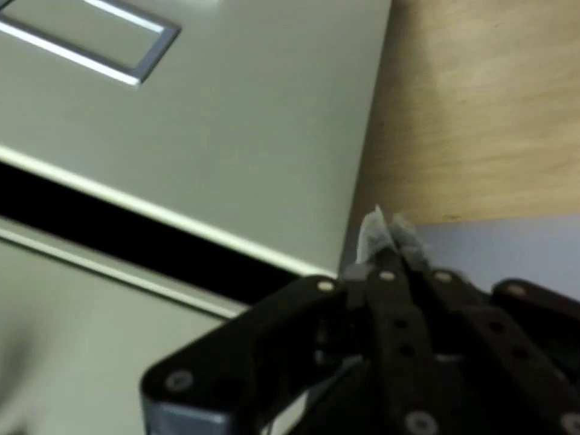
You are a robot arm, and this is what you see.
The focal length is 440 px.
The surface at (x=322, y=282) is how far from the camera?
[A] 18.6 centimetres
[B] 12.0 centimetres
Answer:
B
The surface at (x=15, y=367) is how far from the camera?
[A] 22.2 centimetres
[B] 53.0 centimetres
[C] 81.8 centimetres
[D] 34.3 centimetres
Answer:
A
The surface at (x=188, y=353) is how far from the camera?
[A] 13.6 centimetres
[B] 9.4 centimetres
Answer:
B
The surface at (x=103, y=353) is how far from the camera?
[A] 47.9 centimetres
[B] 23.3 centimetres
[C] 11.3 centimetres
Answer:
B
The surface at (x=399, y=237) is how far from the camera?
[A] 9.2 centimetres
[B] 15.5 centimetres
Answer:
B
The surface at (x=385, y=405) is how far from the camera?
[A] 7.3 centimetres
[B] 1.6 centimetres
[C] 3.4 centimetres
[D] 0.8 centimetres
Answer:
A
